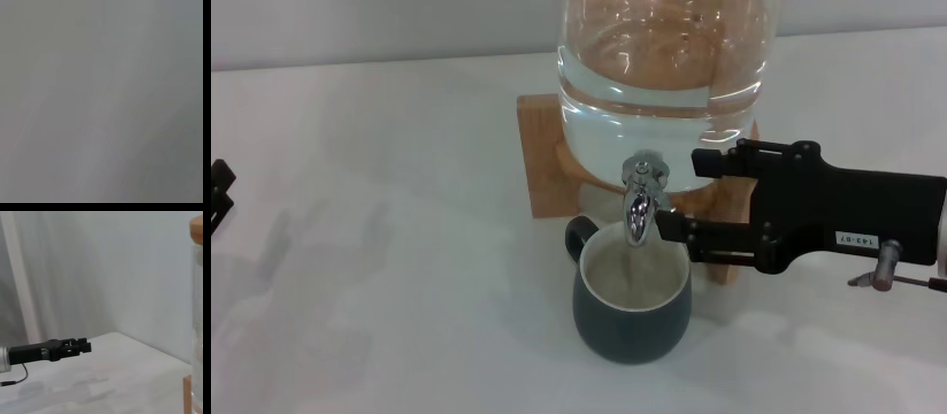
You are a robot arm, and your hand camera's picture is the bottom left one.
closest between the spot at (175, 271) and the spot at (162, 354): the spot at (175, 271)
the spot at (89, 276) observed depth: 94 cm
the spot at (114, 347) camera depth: 79 cm
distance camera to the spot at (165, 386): 57 cm
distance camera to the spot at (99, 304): 94 cm
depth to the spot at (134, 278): 75 cm
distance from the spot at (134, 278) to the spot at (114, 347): 22 cm
